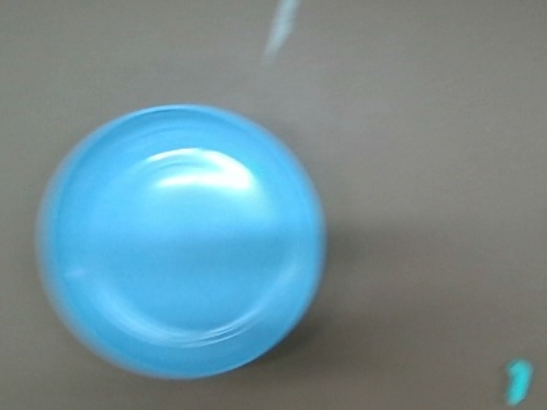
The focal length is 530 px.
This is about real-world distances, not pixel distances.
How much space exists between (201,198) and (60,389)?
0.187 m

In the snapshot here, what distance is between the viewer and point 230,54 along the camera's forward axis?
39.6cm

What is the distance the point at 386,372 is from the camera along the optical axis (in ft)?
1.341

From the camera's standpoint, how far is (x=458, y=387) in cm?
41.0

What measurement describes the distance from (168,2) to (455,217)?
10.60 inches

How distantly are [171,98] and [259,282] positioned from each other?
15.2 cm

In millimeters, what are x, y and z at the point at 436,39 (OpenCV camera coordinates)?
(123, -124, 396)

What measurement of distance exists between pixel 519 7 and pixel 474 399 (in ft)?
1.013

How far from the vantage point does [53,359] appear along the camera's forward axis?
1.336 feet

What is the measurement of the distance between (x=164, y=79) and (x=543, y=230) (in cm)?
31.5

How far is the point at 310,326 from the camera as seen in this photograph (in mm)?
407

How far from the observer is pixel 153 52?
396 millimetres

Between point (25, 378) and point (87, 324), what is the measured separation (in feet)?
0.254

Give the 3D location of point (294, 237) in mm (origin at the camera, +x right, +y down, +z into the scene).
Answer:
(16, 25, 391)

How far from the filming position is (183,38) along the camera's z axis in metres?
0.395

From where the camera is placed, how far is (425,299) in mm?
406

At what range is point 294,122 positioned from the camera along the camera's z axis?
0.399 meters

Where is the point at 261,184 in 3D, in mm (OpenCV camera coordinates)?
(-8, -15, 393)
